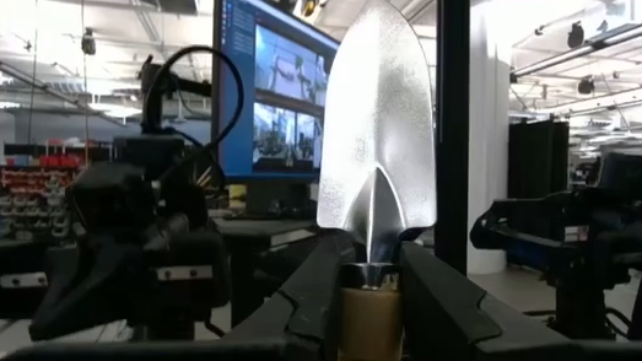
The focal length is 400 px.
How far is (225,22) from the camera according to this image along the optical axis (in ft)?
2.417

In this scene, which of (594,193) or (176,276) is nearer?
(176,276)

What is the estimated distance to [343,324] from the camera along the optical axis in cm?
9.2

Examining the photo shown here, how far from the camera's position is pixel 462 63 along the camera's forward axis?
472 millimetres

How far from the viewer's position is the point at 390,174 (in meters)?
0.106

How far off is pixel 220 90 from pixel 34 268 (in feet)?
1.585

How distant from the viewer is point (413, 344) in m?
0.085

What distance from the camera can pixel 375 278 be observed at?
94 mm

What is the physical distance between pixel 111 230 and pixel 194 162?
12.4cm

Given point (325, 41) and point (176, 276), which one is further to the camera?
point (325, 41)

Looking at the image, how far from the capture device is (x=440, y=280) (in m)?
0.079

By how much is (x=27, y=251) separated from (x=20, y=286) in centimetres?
2.9

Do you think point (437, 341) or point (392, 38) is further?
point (392, 38)

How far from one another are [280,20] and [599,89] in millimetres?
4639

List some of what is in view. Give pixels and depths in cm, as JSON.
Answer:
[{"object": "trowel", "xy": [377, 125], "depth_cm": 10.8}]

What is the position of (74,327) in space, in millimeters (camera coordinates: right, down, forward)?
(-166, 99, 268)

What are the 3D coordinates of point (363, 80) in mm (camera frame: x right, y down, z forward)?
(12, -28, 113)

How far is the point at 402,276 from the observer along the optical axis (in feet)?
0.302
